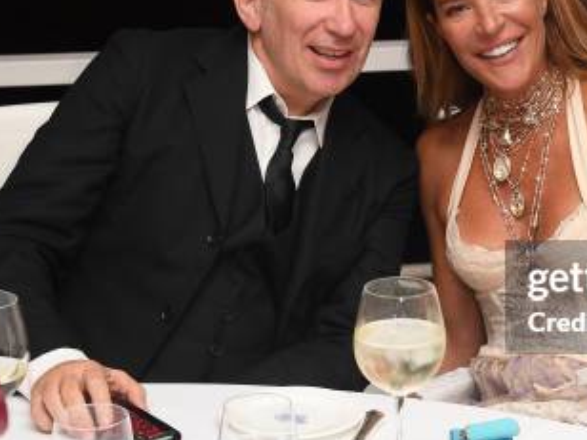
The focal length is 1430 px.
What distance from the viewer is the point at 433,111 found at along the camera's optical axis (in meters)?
2.57

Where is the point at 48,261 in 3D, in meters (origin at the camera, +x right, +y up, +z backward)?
(-0.40, -0.07, -2.40)

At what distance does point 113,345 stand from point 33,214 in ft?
0.87

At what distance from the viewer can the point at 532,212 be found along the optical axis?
247cm

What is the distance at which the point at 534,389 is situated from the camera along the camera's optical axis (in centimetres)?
232

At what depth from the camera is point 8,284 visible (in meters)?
2.26

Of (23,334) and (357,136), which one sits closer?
(23,334)

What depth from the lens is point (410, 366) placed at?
4.85ft

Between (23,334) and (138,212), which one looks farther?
(138,212)

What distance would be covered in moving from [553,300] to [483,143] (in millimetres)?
304

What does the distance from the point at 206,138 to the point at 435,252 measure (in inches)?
18.5

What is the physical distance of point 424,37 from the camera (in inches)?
98.4

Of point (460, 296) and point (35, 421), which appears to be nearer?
point (35, 421)

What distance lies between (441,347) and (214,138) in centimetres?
96

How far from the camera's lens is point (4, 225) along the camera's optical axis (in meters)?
2.36

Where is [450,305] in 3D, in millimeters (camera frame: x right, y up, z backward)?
(280, -153, -2540)

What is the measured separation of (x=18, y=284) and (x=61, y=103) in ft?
1.09

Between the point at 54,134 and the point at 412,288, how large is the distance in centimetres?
100

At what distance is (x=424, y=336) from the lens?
150 centimetres

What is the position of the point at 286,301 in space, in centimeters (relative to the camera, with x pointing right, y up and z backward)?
(-1, -14, -239)

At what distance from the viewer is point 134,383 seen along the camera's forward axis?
1704 millimetres
